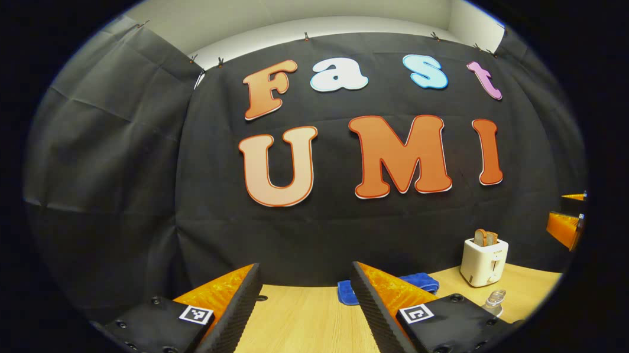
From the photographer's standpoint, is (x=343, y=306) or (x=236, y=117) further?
(x=236, y=117)

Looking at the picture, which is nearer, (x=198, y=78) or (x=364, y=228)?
(x=364, y=228)

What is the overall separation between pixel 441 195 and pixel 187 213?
978 mm

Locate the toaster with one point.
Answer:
(483, 260)

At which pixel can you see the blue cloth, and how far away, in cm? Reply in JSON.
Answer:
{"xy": [422, 283], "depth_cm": 45.5}

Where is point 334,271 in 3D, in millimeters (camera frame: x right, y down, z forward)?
(81, 400, 623)

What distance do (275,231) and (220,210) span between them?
23.7 cm

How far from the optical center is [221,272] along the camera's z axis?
62.3 centimetres

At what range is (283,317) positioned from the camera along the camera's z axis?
1.321ft

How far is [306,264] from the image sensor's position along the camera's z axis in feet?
2.08

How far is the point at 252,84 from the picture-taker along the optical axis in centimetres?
72.0

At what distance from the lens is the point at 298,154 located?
66.7 cm

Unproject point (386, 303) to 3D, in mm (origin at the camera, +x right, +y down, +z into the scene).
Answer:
(41, 78, 76)

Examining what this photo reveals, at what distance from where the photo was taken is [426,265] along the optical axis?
0.56 metres

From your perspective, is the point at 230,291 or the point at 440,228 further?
the point at 440,228

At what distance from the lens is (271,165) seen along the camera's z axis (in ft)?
2.21

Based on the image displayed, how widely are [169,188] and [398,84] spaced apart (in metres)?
1.06

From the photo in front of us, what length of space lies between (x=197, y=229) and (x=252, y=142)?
0.46 m

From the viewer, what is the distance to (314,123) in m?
0.68
